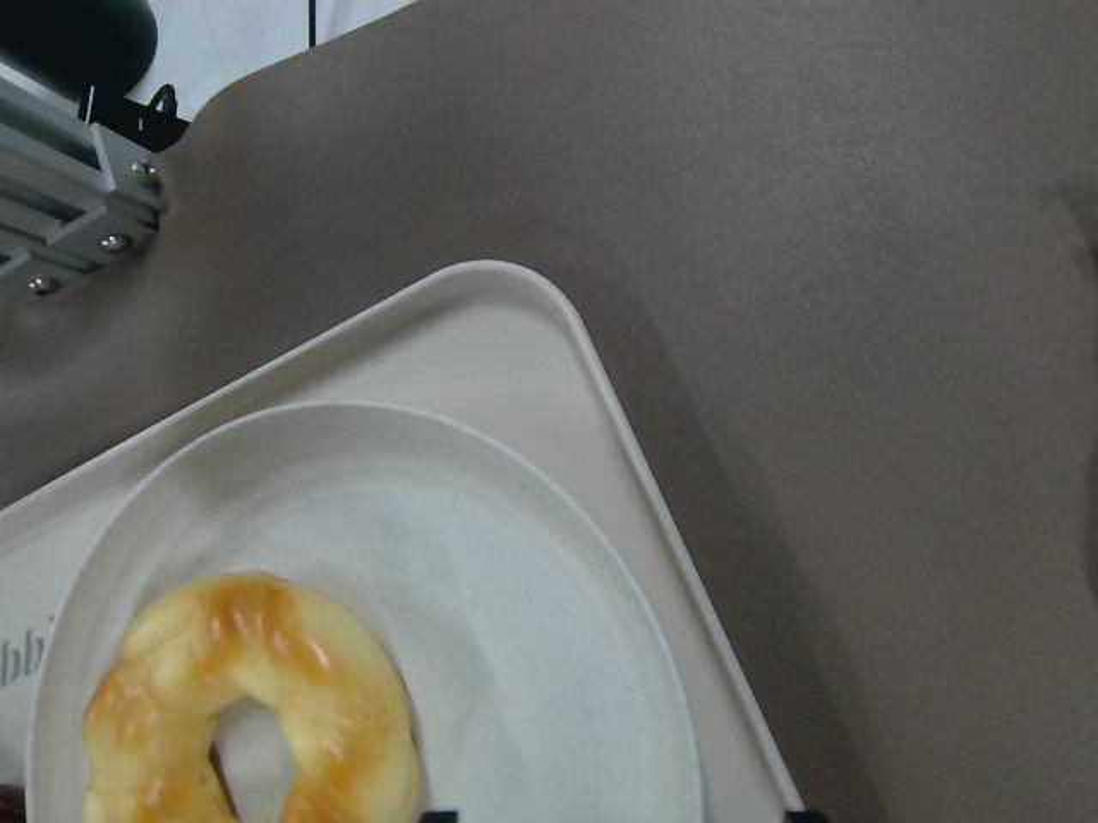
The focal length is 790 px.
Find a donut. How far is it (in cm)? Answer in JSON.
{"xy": [174, 688], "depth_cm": 20.6}
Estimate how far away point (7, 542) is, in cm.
26.9
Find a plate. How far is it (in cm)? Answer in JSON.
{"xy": [517, 652], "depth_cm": 21.1}
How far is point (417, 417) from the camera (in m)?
0.217
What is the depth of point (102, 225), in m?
0.262
